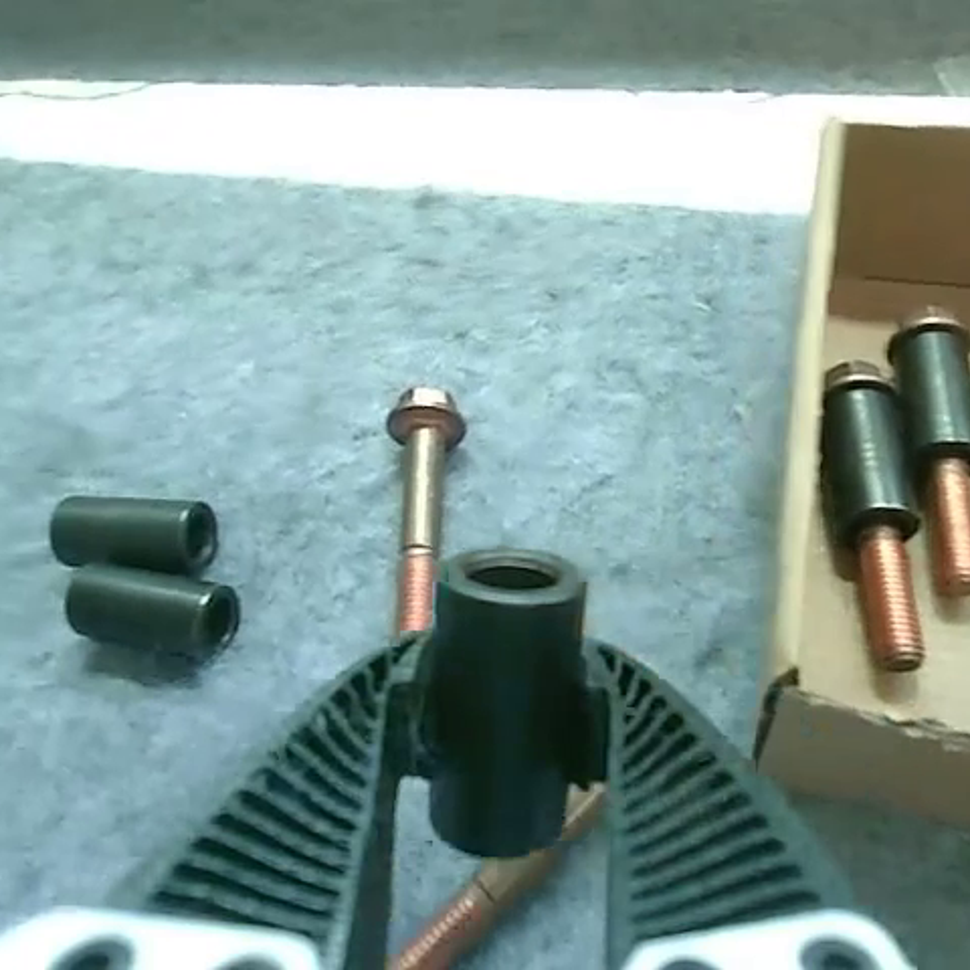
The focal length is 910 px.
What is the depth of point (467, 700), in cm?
11.3
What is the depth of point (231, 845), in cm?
8.5
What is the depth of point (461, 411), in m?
0.25
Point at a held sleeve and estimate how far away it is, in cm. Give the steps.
Location: (510, 607)
Edges: (490, 551), (524, 854)
Span in the image = √((524 − 490)² + (854 − 551)²) = 305 px
True span ≈ 3.9 cm
Distance = focal length × true span / span in the image = 910 × 3.9 / 305 = 11.6 cm
